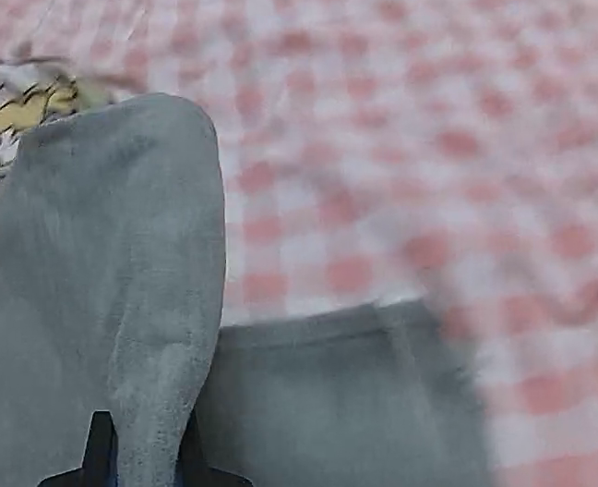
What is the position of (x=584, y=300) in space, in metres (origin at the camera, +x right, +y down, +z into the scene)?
(0.124, 0.021, 0.221)

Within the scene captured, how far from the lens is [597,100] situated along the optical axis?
29.5 centimetres

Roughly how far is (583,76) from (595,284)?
0.492 feet

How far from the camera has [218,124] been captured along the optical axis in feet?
1.07

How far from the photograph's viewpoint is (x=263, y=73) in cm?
33.9

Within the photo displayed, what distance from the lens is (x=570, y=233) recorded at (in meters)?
0.24

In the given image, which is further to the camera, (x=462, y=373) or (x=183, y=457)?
(x=462, y=373)

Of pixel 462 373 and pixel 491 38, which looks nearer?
pixel 462 373

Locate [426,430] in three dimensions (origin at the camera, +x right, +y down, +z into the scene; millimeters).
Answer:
(47, 62, 187)

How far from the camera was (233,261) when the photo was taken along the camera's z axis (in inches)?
10.40

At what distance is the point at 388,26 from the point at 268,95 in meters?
0.10

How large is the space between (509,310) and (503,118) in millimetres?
125

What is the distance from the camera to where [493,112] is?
301 mm

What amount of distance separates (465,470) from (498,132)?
0.18 meters

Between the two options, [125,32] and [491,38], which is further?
[125,32]

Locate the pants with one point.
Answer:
[112, 270]

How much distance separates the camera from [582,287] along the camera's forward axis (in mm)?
225

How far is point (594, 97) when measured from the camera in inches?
11.65
